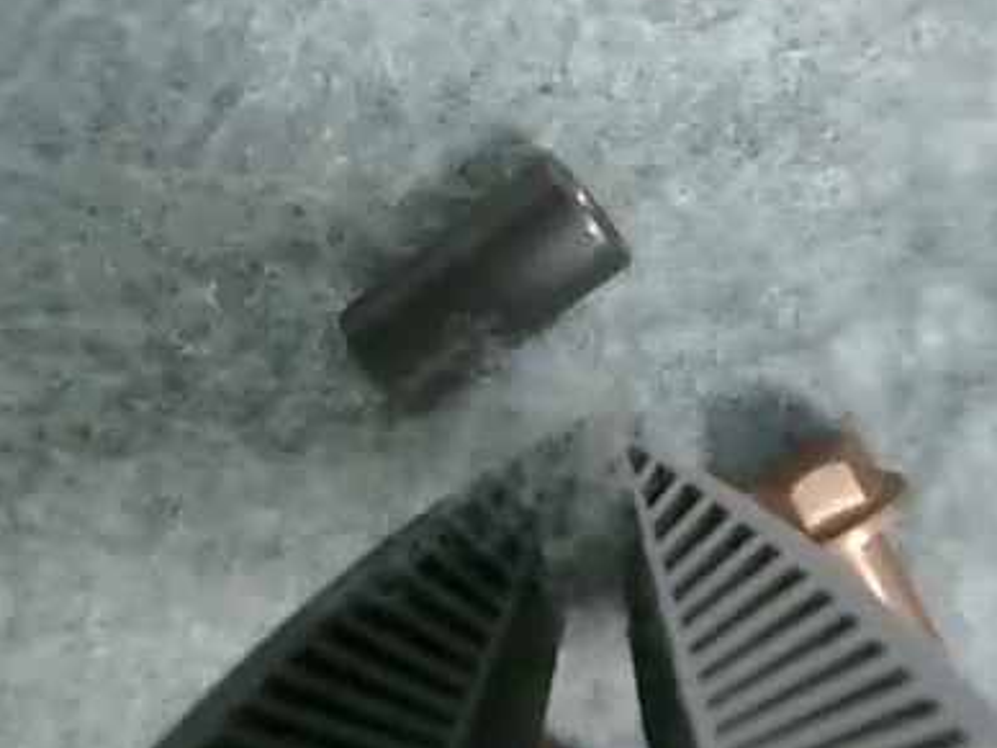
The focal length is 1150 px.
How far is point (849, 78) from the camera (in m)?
0.149
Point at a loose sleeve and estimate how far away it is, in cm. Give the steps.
Pixel: (486, 281)
Edge pixels: (364, 369), (592, 198)
Apparent size = √((592 − 364)² + (369 − 198)²) = 285 px
True size ≈ 3.5 cm
Depth = focal length × true size ÷ apparent size = 1150 × 3.5 ÷ 285 = 14.1 cm
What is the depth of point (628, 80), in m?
0.151
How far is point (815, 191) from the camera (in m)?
0.150
